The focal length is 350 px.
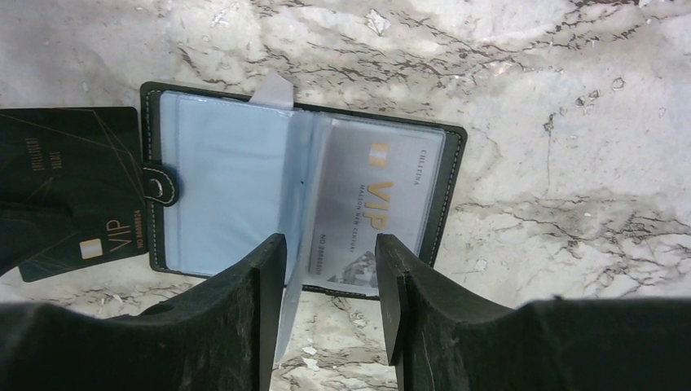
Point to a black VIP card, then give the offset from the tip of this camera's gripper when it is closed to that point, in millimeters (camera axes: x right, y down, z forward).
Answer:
(73, 179), offset (-118, -27, 10)

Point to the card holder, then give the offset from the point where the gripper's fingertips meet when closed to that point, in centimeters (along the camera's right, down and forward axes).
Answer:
(452, 188), offset (6.1, -2.3, 3.2)

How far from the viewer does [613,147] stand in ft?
0.591

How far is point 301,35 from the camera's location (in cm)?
16.2

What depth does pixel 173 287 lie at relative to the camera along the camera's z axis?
20.7cm

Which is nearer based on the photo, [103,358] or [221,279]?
[103,358]

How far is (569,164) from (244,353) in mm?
180

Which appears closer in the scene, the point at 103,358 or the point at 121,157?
the point at 103,358

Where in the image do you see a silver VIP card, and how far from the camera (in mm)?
(375, 204), 181 mm

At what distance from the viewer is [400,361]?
9.9 cm

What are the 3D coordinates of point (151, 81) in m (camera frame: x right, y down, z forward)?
(-0.093, -0.055, 0.166)

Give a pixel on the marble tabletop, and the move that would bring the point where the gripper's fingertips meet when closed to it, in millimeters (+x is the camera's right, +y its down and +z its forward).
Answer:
(570, 122), offset (119, -56, 27)

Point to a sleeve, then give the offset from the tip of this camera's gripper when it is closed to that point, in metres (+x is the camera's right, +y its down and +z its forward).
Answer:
(297, 179), offset (-0.018, -0.027, 0.027)

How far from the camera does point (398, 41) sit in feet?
0.534

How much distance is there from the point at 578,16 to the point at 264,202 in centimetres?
17.2

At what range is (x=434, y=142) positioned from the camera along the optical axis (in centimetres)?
16.8

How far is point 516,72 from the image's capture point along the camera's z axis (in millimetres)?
168

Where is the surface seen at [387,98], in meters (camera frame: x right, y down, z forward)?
(0.019, -0.048, 0.172)

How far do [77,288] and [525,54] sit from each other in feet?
0.906

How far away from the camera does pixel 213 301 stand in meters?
0.078

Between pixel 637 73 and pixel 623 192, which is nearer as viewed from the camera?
pixel 637 73

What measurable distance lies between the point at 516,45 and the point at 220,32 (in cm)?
13.7
